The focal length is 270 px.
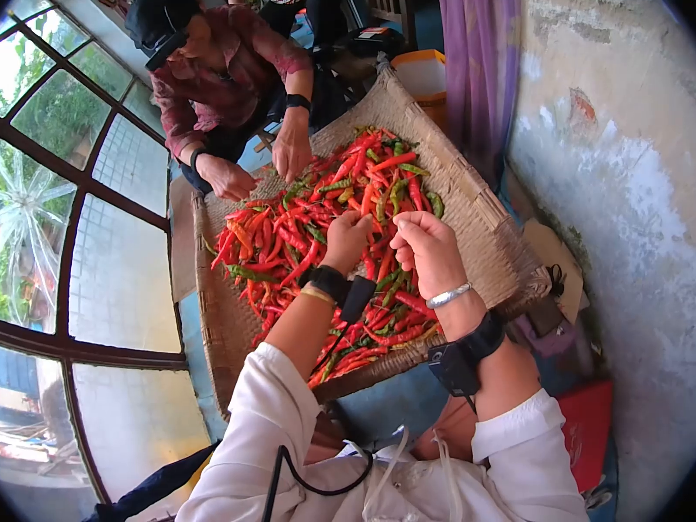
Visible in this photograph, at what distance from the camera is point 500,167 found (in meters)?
0.62

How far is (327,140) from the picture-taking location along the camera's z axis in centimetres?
61.6

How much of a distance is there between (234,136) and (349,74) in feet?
1.43

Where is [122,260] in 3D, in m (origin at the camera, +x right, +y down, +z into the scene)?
(-0.988, 0.007, 0.871)

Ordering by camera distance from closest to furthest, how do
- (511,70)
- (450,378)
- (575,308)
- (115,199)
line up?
(450,378), (511,70), (575,308), (115,199)

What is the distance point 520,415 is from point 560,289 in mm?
444

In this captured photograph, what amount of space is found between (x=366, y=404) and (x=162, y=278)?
1.07 metres

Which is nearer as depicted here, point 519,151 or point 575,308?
point 575,308

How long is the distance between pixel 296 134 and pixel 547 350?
29.33 inches

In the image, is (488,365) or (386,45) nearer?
(488,365)

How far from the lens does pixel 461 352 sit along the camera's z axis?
240 millimetres

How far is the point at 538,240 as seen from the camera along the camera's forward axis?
536 millimetres

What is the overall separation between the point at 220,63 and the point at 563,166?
2.880ft

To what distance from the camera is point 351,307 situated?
0.37 m

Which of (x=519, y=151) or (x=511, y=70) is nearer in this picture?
(x=511, y=70)

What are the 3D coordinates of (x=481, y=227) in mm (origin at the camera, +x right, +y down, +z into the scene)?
(215, -52, 391)

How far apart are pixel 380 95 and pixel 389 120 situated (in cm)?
8.5

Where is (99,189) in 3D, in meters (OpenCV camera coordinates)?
(-1.187, -0.333, 0.830)

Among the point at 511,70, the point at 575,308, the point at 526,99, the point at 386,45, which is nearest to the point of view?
the point at 511,70

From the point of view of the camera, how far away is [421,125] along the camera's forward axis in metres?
0.47

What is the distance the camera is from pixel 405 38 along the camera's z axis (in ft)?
2.17

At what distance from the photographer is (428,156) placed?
477mm

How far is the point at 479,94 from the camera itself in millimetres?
471
